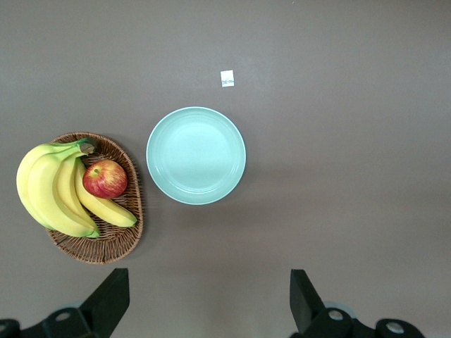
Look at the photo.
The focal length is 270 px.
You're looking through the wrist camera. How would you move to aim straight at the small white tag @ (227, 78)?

Adjust 0.9 centimetres right and 21.3 centimetres up.

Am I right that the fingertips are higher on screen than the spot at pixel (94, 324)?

Yes.

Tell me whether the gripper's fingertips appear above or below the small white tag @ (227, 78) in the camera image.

The gripper's fingertips appear below the small white tag @ (227, 78) in the camera image.

